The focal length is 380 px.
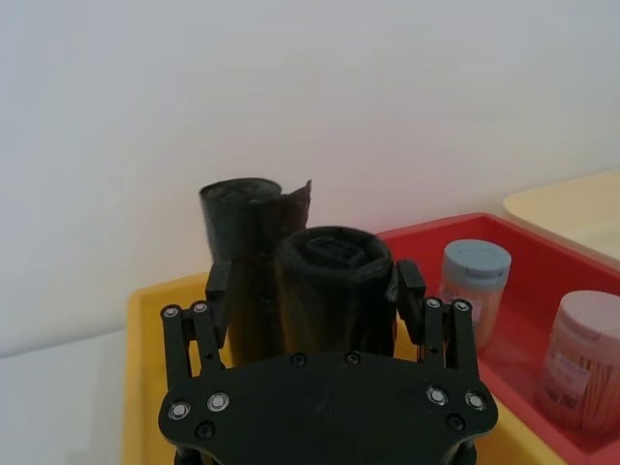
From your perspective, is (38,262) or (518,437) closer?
(518,437)

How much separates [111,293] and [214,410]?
0.312 meters

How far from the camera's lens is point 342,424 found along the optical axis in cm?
9.3

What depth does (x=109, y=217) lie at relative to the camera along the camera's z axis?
334 millimetres

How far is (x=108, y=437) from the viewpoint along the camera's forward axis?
0.261 meters

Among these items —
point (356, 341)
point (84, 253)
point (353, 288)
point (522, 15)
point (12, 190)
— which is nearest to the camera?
point (353, 288)

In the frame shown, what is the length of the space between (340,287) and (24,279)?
32.4 centimetres

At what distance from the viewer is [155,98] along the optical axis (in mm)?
311

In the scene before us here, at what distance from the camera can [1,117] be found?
28.0 centimetres

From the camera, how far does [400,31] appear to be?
0.360 m

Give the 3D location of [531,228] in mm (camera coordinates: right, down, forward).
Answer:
(214, -9, 367)

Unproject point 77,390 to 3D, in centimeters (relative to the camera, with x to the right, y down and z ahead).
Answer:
(-18.4, 12.2, 29.8)

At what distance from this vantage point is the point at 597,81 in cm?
47.5

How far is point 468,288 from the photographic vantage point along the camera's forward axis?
29.7 cm

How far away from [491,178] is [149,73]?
0.400 metres

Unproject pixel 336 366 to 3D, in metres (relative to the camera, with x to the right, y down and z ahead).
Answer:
(0.007, 0.037, 0.109)

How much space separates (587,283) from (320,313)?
0.930ft

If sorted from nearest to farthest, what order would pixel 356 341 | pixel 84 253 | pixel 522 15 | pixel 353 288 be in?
pixel 353 288 < pixel 356 341 < pixel 84 253 < pixel 522 15

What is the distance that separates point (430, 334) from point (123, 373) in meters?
0.280

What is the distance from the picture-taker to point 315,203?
401 mm

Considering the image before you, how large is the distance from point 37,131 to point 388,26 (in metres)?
0.313

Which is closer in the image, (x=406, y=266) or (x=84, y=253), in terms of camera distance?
(x=406, y=266)

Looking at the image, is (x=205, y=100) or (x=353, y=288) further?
(x=205, y=100)
